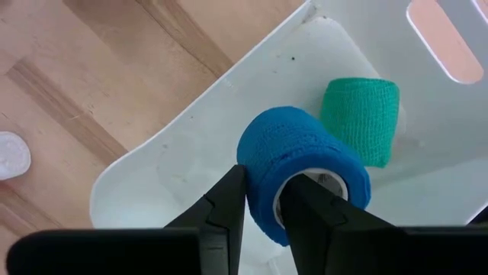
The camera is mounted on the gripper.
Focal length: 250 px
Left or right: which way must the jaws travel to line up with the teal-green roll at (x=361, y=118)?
right

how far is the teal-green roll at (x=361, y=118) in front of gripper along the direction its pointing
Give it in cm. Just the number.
4.6

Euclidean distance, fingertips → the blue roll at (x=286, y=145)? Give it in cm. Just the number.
2.6

